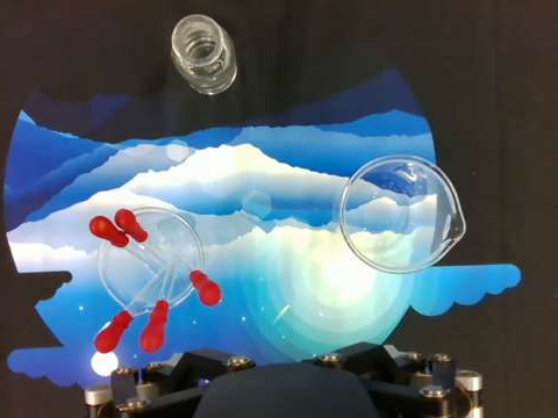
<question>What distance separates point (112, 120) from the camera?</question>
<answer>about 44.4 centimeters</answer>
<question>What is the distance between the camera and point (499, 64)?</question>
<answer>about 44.3 centimeters</answer>
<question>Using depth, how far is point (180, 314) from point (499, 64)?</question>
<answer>about 34.2 centimeters</answer>
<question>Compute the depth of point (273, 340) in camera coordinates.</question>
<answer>about 44.7 centimeters</answer>
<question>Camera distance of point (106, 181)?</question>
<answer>about 44.5 centimeters</answer>
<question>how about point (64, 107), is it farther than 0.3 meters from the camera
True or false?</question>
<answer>true</answer>
